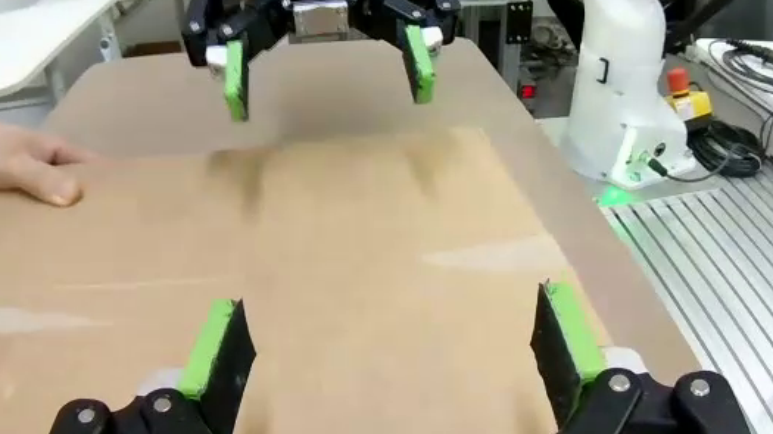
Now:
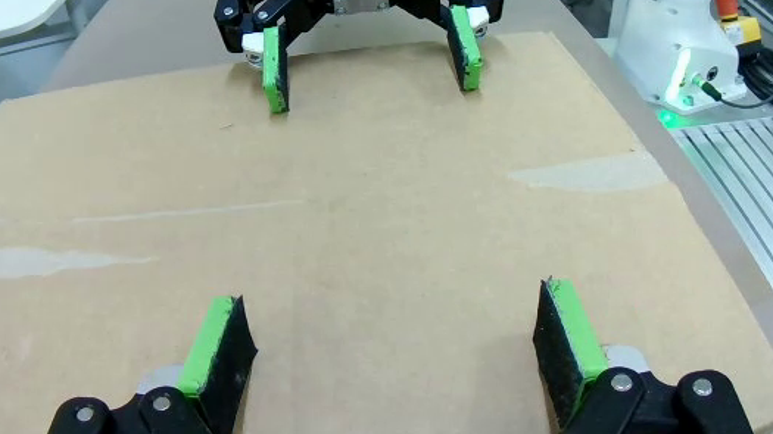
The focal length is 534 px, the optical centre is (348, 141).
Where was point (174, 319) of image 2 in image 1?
[142, 370]
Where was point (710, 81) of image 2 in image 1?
[657, 157]
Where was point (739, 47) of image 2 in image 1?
[688, 122]
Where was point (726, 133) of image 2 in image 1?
[673, 205]
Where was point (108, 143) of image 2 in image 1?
[87, 217]
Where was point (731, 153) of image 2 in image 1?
[677, 226]
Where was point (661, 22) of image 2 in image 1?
[609, 104]
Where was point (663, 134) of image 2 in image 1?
[597, 213]
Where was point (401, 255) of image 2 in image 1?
[330, 324]
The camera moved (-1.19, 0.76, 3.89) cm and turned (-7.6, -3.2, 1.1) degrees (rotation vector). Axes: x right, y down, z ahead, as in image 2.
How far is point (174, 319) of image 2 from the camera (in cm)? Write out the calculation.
Same point in image 1: (142, 370)
Lens distortion: too large to triangulate
Depth by eye: about 16.0 cm
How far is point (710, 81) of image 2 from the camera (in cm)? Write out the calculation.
Same point in image 1: (657, 157)
Lens distortion: too large to triangulate
Depth by eye: about 59.7 cm
